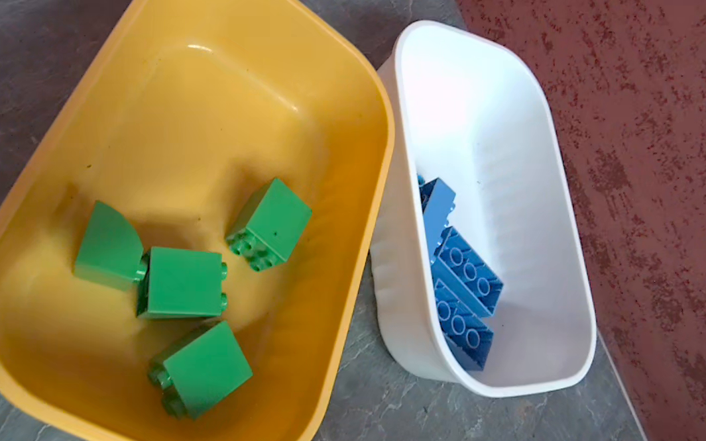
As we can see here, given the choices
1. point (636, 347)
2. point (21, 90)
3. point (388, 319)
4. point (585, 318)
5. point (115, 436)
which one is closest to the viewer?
point (115, 436)

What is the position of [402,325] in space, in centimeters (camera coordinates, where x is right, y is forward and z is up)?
(2.8, 29.5, -6.3)

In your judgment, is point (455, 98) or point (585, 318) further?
point (455, 98)

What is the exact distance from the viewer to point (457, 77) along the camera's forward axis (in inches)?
15.96

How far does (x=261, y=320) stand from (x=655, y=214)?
42.1cm

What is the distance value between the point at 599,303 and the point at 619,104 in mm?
205

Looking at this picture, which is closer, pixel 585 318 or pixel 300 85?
pixel 300 85

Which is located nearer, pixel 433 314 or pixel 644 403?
pixel 433 314

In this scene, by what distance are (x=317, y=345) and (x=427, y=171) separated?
0.205m

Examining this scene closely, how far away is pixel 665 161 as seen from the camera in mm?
489

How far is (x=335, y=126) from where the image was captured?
1.061 ft

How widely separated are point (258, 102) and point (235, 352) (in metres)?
0.166

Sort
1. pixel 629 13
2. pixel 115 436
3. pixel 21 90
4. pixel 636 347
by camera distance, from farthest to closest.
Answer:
pixel 636 347
pixel 629 13
pixel 21 90
pixel 115 436

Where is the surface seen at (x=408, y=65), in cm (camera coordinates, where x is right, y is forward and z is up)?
(3.8, 37.4, 11.4)

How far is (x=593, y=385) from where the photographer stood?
0.463 m

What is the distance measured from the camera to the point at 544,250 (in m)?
0.394

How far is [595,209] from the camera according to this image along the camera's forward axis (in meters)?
0.541

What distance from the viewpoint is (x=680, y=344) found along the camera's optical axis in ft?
1.712

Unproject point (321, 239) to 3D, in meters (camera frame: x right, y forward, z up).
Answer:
(-0.023, 0.288, -0.012)

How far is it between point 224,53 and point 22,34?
121 millimetres

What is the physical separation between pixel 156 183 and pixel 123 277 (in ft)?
0.229

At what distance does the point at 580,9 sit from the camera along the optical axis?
501mm

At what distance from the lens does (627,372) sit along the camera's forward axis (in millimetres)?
565
